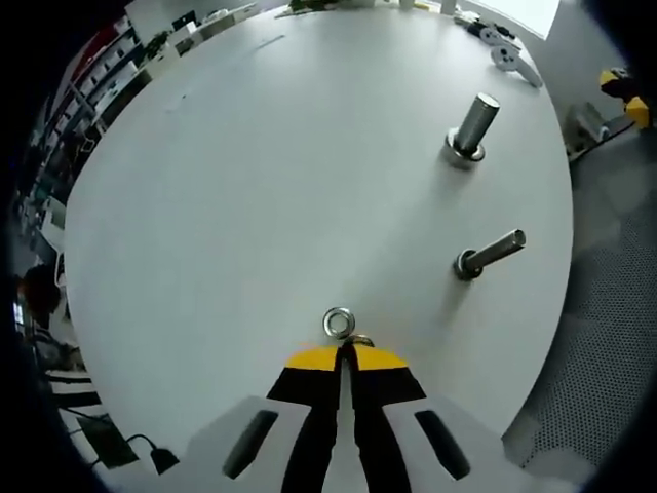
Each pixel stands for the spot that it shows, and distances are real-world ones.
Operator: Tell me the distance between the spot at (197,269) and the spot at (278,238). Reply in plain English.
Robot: I get 7.4 centimeters.
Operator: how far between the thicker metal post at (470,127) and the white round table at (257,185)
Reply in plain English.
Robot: Approximately 17.1 centimeters.
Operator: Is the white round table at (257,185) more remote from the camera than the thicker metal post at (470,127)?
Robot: yes
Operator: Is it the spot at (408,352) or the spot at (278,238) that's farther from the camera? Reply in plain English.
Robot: The spot at (278,238), it's more distant.
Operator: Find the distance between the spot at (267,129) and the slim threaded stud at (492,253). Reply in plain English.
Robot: 21.0 centimeters
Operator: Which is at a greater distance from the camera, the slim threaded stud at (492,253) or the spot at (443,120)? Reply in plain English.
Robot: the spot at (443,120)
